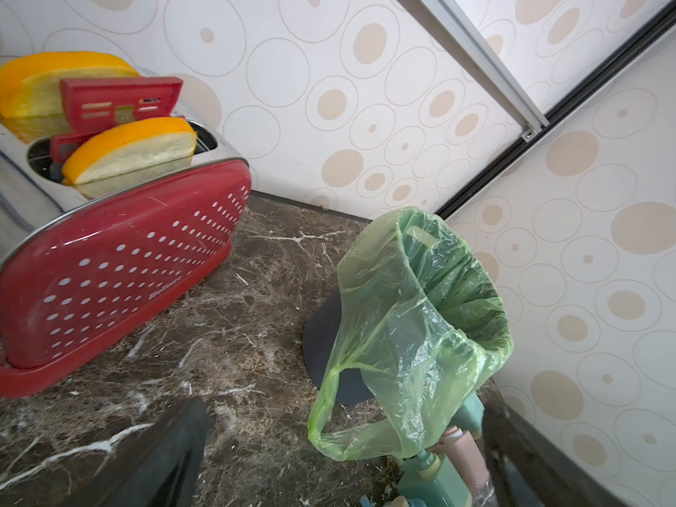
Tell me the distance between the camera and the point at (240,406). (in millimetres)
Maybe 357 mm.
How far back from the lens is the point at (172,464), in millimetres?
Approximately 79 mm.
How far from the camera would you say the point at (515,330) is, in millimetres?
The point at (515,330) sits about 767 mm away.
